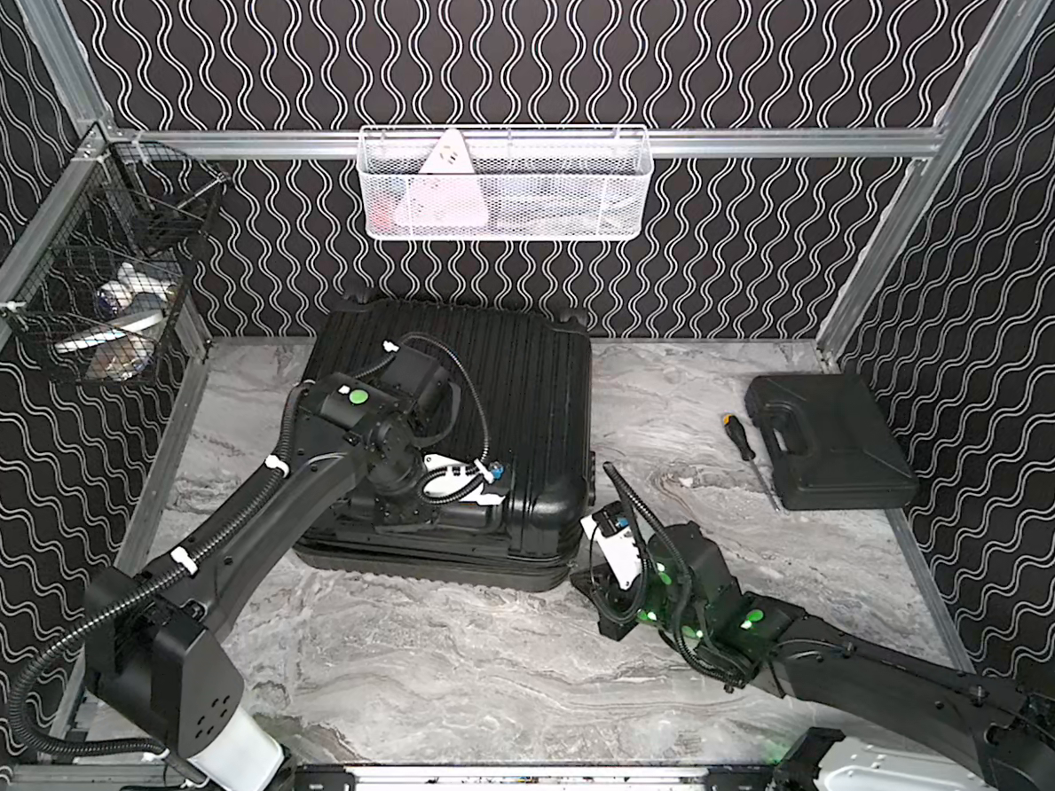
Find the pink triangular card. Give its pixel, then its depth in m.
(446, 193), 0.885 m
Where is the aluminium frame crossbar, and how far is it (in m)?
(124, 141), 0.927 m
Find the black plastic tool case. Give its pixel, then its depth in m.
(828, 440), 1.020 m
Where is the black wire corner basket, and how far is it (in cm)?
(98, 293), 85.5 cm
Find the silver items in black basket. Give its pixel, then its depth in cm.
(129, 308), 87.5 cm
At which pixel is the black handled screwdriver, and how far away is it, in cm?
(736, 430), 107.9 cm
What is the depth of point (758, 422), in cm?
108.7
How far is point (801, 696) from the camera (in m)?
0.579
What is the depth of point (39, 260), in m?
0.768
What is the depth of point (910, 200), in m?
1.000
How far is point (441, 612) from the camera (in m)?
0.905
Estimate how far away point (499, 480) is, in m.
0.693
